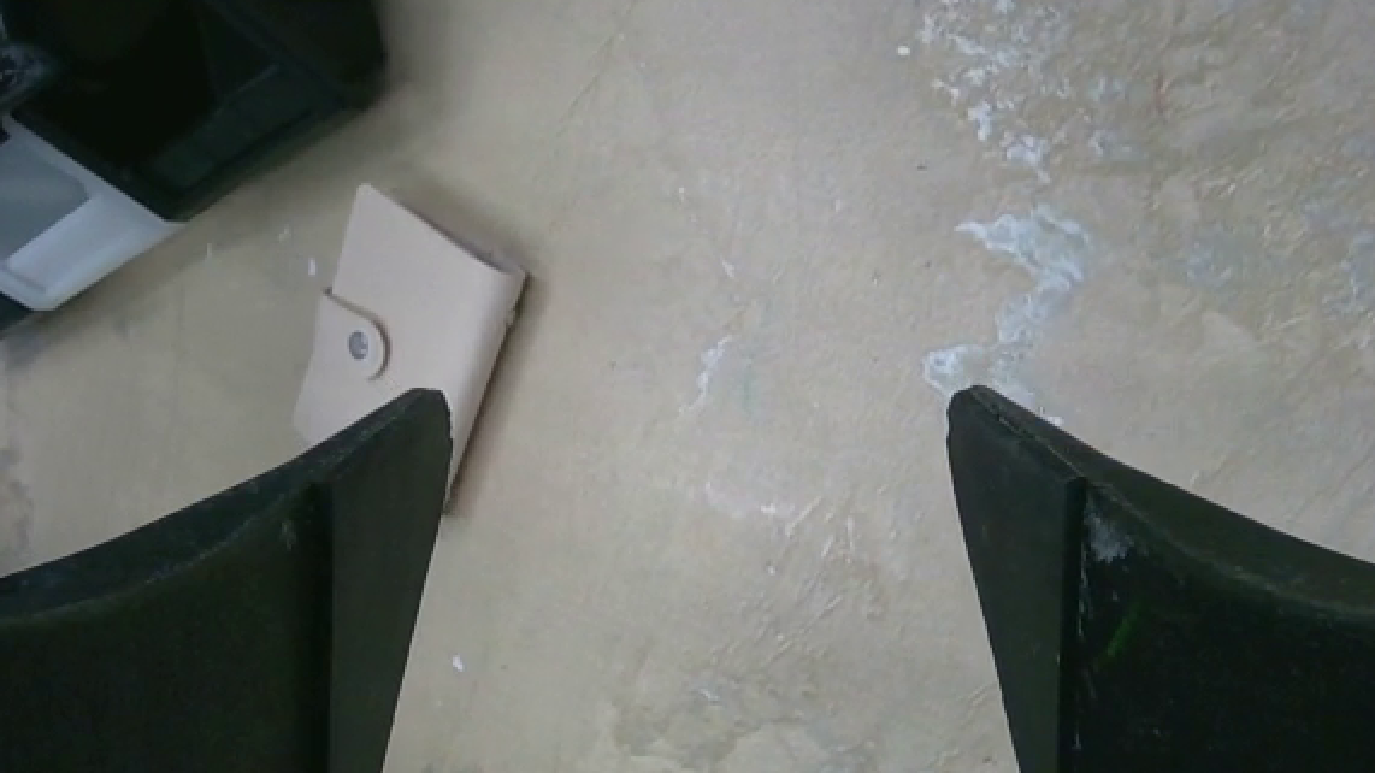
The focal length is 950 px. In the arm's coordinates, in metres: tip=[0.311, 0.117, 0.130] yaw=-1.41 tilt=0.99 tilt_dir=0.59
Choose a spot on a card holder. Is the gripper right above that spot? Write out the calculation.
Card holder: pixel (408, 340)
Spot straight below the gripper: (937, 351)
Error right in the picture ~ -0.183 m
Error up in the picture ~ -0.002 m
Picture right, in the arm's axes = (cos(yaw), sin(yaw)) = (cos(-1.41), sin(-1.41)) = (0.160, -0.987)
Picture up, in the arm's axes = (-sin(yaw), cos(yaw)) = (0.987, 0.160)
Move = error right * picture right + error up * picture up = -0.183 * (0.160, -0.987) + (-0.002) * (0.987, 0.160) = (-0.031, 0.180) m
Target = tip + move = (0.311, 0.117) + (-0.031, 0.180) = (0.280, 0.297) m
Distance to move = sqrt((-0.031)**2 + 0.180**2) = 0.183 m
Lined up (within 0.02 m)? 0.183 >= 0.02, so no
